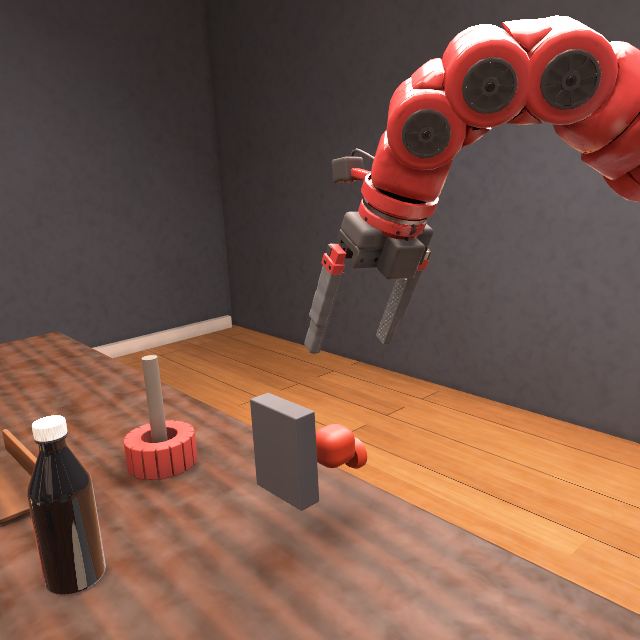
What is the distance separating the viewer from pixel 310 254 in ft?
12.872

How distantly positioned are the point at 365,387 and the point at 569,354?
43.28 inches

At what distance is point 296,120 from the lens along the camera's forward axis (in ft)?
12.323

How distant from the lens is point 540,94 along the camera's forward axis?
453 millimetres

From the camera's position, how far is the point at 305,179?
149.93 inches

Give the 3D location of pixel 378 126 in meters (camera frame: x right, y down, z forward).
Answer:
(0.318, -1.053, 3.283)

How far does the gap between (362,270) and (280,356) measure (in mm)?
824

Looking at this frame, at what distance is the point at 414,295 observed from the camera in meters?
3.345

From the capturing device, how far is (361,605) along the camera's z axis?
0.648 meters

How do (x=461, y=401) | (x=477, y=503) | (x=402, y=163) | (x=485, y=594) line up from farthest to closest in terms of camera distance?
(x=461, y=401)
(x=477, y=503)
(x=485, y=594)
(x=402, y=163)

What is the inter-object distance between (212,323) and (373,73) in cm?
221.1

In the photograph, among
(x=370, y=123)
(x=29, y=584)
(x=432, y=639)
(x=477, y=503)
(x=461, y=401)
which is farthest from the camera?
(x=370, y=123)

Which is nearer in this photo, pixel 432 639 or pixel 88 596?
pixel 432 639

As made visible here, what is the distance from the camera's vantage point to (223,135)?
171.63 inches

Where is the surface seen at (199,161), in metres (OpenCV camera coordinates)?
(-0.872, -1.147, 4.365)

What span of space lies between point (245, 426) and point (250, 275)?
3.438 meters

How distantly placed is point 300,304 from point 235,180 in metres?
1.054

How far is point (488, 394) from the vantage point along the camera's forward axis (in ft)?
10.222

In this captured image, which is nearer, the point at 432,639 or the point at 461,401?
the point at 432,639

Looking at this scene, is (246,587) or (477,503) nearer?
(246,587)

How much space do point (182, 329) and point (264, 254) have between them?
82.5 centimetres

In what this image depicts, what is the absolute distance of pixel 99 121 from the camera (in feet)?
12.606

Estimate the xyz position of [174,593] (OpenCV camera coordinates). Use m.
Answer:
(-0.164, 0.308, 0.679)
